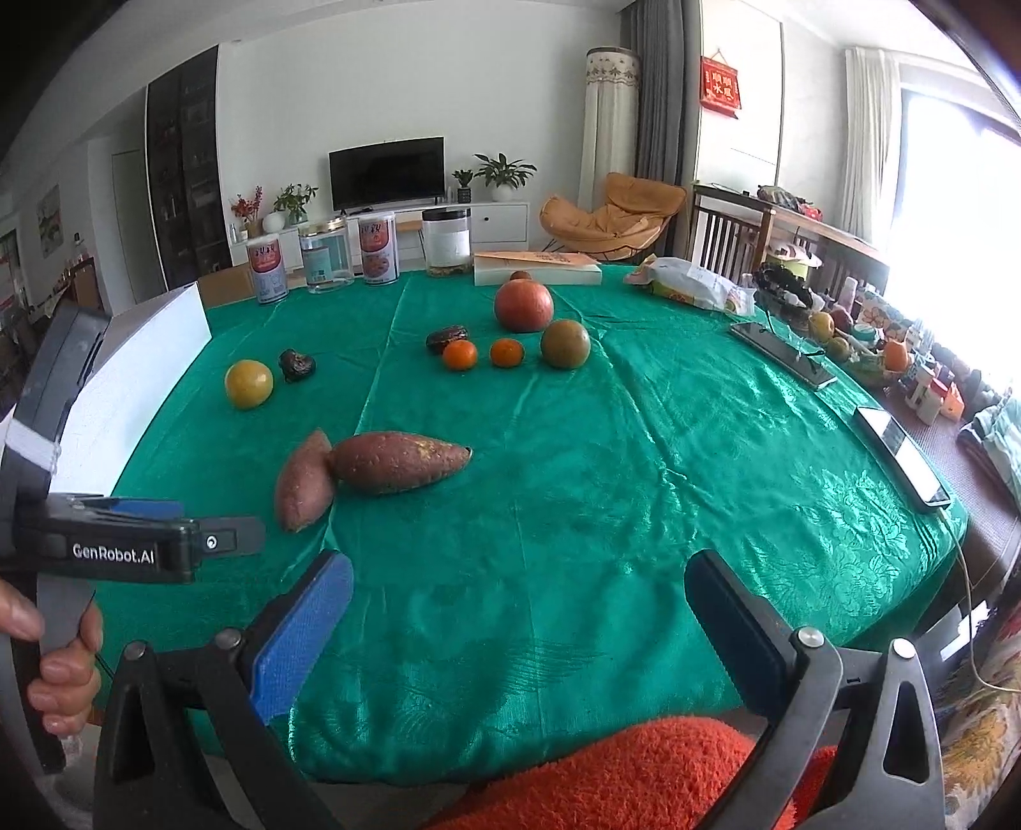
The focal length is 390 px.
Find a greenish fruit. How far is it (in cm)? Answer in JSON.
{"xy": [565, 344], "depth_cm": 36.0}
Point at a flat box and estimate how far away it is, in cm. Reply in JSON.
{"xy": [536, 269], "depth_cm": 57.1}
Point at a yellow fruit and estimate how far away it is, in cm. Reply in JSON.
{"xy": [249, 384], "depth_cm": 30.4}
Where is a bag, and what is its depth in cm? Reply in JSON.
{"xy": [690, 285], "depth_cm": 52.6}
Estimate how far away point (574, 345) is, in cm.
35.9
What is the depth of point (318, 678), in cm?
14.9
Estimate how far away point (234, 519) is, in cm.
13.8
